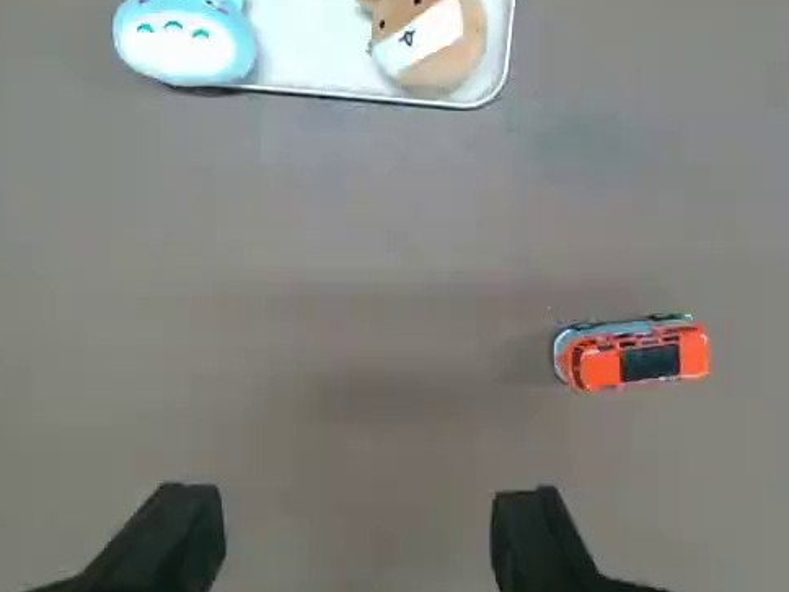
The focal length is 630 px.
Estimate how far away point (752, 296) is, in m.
0.56
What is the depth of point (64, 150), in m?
0.53
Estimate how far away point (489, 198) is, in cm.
54.2
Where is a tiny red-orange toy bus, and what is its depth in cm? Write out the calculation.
Location: (599, 357)
Endpoints: (555, 359), (707, 345)
Apparent size = √((707 − 555)² + (359 − 345)²) = 153 px
Physical size ≈ 12.5 cm
Depth = focal length × physical size / apparent size = 630 × 12.5 / 153 = 51.5 cm
